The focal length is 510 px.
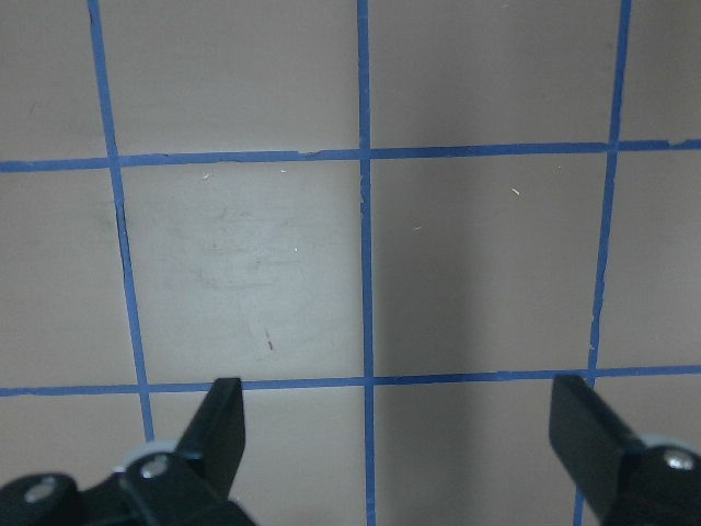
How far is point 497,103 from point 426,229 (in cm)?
13.7

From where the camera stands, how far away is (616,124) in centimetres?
49.3

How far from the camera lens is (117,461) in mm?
568

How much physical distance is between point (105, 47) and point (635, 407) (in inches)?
25.72

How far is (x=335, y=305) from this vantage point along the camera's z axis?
1.742 feet

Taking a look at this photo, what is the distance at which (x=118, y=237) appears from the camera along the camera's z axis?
50.9cm

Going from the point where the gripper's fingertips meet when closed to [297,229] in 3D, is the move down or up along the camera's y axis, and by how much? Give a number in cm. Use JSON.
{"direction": "up", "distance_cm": 7.0}

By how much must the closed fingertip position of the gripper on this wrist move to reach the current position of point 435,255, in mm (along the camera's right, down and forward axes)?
(65, -44, 361)

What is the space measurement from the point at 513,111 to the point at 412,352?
262mm

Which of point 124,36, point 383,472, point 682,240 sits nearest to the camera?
point 124,36

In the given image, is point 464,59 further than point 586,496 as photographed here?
Yes

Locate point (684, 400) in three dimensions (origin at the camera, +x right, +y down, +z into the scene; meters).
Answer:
(0.359, 0.154, 0.565)

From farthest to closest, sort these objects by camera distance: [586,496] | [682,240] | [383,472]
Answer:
[383,472]
[682,240]
[586,496]

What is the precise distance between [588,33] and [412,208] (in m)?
0.228

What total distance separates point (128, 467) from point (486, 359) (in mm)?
489

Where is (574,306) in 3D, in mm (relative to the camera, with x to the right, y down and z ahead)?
(225, 47, 536)

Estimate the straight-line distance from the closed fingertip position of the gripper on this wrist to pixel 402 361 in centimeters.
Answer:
39.5

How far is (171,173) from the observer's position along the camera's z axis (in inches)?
19.51

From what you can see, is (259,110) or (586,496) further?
(259,110)

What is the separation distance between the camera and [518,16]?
468 millimetres

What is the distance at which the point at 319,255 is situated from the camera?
0.518 meters

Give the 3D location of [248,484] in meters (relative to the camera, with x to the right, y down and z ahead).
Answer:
(-0.126, 0.253, 0.578)

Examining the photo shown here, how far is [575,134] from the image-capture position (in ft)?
1.623

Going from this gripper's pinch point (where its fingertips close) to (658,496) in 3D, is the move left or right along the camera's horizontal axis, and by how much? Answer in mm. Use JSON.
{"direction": "right", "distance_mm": 40}

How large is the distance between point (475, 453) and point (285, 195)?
35.3 centimetres

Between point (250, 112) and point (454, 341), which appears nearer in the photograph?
point (250, 112)

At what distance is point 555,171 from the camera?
50.3 cm
